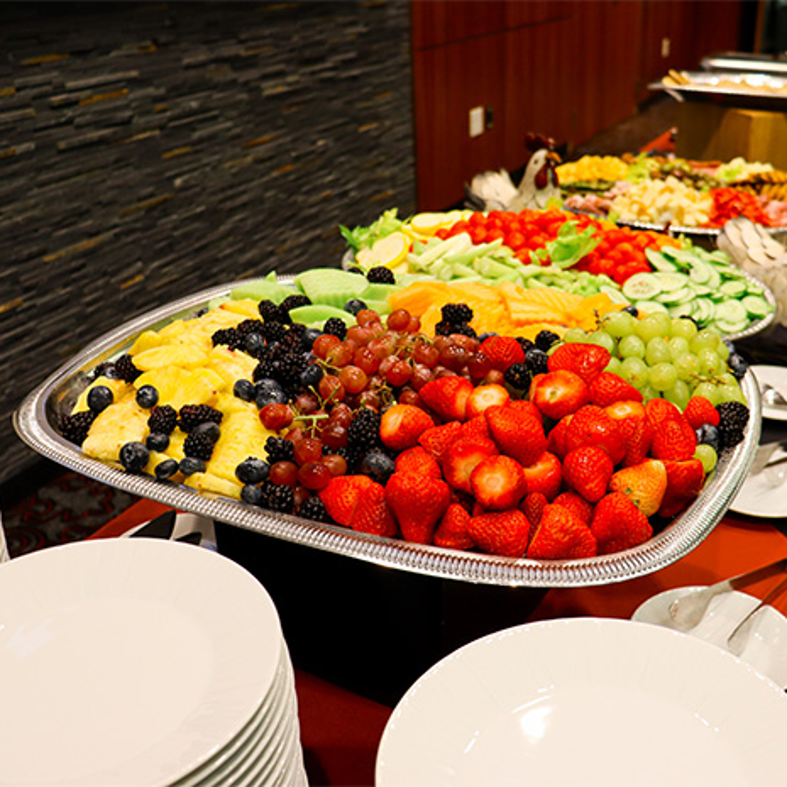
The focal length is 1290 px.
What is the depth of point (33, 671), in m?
0.68
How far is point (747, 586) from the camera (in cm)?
92.3
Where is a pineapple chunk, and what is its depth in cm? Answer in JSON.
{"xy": [115, 429], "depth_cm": 95.0}
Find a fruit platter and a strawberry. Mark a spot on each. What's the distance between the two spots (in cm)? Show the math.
Fruit platter: at (417, 423), depth ≈ 88.2 cm
Strawberry: at (561, 537), depth ≈ 81.1 cm
Gap across the image ≈ 11.3 cm
Depth gap = 88.2 - 81.1 = 7.1 cm
Total distance = √(gap across the image² + depth gap²) = √(11.3² + 7.1²) = 13.3 cm
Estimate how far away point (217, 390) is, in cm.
96.6
